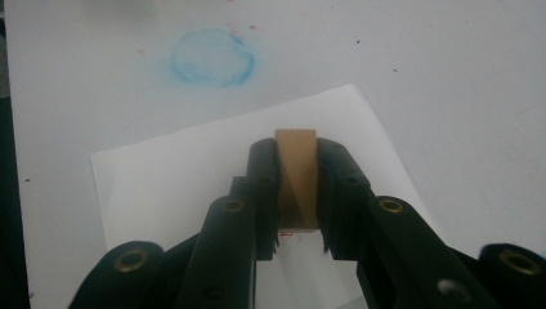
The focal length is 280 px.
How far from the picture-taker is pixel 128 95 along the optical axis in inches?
5.90

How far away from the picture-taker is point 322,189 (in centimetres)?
9.0

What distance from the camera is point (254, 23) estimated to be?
0.182m

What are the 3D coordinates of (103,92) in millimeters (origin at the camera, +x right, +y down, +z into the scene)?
(-91, -33, 149)

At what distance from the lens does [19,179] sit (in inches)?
4.98

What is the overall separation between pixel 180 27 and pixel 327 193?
0.147 m

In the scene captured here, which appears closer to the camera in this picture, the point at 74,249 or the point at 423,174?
the point at 74,249

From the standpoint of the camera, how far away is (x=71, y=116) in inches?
5.57

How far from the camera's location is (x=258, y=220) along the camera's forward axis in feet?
0.255

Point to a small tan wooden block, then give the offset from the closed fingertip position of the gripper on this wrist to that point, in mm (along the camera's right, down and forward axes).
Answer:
(296, 174), offset (0, 0, -16)

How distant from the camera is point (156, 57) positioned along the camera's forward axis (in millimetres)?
162

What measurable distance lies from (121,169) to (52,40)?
94mm

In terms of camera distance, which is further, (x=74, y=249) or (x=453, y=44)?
(x=453, y=44)

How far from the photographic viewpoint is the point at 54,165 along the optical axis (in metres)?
0.131

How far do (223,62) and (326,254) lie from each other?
12.0 cm

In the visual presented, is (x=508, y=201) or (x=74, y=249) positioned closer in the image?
(x=74, y=249)

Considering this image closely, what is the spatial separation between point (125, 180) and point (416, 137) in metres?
0.157

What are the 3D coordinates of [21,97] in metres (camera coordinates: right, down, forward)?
(-0.129, -0.029, 0.143)
